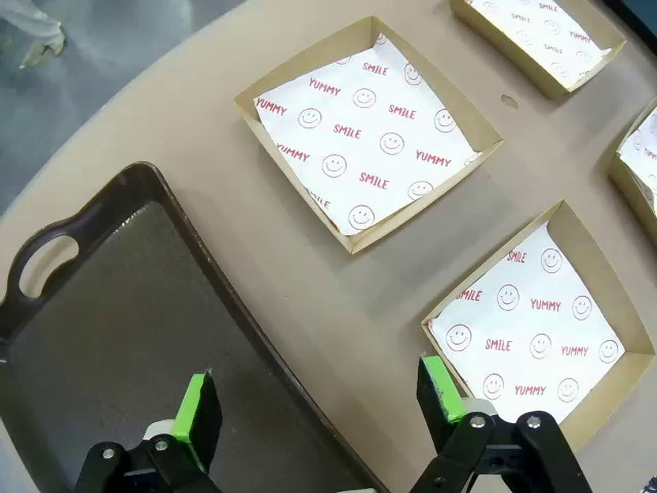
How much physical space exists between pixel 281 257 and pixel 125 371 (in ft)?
0.496

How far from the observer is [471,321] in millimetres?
236

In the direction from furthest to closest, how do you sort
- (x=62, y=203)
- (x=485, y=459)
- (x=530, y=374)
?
(x=62, y=203) → (x=530, y=374) → (x=485, y=459)

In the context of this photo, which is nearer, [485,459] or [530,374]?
[485,459]

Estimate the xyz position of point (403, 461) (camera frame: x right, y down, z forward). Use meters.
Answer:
(0.056, 0.142, 0.224)

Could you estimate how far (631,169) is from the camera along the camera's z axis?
20.4cm

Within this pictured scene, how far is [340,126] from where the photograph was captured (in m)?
0.267

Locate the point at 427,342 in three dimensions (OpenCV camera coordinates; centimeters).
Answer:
(7.0, 5.9, 23.7)

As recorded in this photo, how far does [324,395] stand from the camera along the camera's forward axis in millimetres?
237

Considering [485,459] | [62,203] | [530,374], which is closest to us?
[485,459]

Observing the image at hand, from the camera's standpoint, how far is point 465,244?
0.245m

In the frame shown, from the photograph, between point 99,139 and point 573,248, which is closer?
point 573,248

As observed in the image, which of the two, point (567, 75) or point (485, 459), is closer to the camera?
point (485, 459)

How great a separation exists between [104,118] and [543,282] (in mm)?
402

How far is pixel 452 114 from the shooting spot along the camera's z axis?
0.257m

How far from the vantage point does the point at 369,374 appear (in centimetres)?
23.7

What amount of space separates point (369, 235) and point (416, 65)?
0.455 feet

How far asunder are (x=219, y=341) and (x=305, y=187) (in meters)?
0.123

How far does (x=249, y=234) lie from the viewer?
261 mm

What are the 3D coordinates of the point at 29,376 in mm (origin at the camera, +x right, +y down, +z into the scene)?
(-275, 115, 259)

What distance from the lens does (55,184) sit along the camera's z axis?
0.291m

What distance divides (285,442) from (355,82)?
269 mm

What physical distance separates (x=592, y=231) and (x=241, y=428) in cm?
30.0
